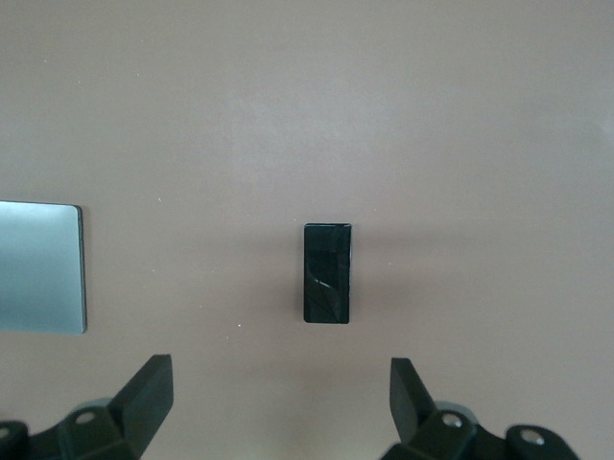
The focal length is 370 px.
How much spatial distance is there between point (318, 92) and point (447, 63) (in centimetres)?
18.8

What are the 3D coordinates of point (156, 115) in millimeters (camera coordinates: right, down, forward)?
(-228, -174, 553)

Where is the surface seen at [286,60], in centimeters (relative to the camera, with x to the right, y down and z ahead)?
(-3.3, -24.7, 53.4)

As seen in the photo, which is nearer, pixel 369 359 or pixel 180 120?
pixel 180 120

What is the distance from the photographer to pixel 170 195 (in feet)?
1.872

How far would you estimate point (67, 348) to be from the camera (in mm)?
615

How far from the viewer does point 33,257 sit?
58.5 cm

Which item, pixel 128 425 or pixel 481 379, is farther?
pixel 481 379

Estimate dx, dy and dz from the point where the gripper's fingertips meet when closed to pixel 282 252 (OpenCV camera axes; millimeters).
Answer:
(-31, -27, 415)

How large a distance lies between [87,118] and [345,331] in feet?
1.693

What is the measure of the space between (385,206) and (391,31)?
0.820 feet

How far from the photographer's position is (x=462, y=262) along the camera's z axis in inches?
22.42

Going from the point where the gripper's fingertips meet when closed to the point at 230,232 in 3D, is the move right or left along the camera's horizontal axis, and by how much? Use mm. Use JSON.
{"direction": "left", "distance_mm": 111}

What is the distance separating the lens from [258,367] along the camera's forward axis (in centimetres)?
60.8

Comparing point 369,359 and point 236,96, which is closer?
point 236,96

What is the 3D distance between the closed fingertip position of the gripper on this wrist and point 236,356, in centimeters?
47.9

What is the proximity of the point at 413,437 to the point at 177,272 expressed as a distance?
0.541 m

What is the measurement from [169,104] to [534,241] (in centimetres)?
58.8

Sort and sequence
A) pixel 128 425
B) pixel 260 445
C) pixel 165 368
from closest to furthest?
pixel 128 425 → pixel 165 368 → pixel 260 445

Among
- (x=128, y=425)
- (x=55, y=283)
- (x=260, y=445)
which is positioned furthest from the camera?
(x=260, y=445)

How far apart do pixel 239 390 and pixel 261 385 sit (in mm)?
38

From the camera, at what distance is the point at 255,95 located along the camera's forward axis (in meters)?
0.543

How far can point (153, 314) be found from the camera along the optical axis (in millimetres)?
600

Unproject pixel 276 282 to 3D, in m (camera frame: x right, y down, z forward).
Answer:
(-0.051, 0.080, 0.586)

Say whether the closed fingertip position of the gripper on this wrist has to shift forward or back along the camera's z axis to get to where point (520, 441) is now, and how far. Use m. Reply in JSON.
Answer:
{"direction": "back", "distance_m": 0.069}

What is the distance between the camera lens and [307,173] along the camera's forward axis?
1.832 feet

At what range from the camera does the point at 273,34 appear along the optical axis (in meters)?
0.529
